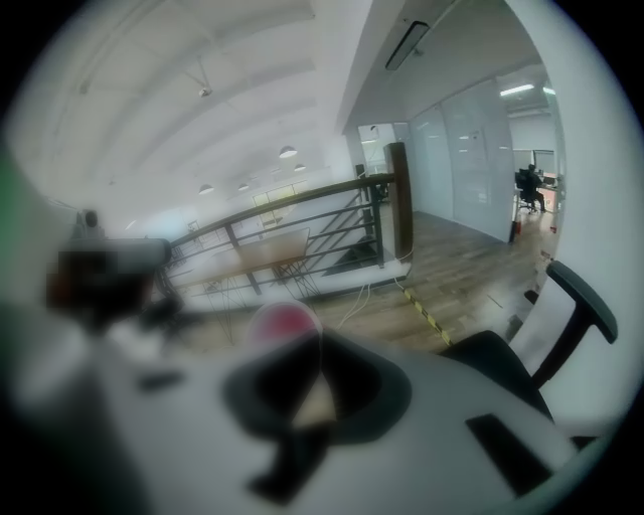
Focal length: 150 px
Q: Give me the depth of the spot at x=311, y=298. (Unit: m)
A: 1.49
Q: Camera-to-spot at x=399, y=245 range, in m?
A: 1.44
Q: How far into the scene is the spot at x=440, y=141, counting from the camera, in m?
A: 2.09
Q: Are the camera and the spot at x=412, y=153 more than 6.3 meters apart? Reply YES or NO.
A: NO
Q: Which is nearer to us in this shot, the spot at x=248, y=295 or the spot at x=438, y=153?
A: spot at x=248, y=295
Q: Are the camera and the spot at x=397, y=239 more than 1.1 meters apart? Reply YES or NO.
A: YES
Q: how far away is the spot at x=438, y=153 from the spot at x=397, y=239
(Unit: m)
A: 2.68
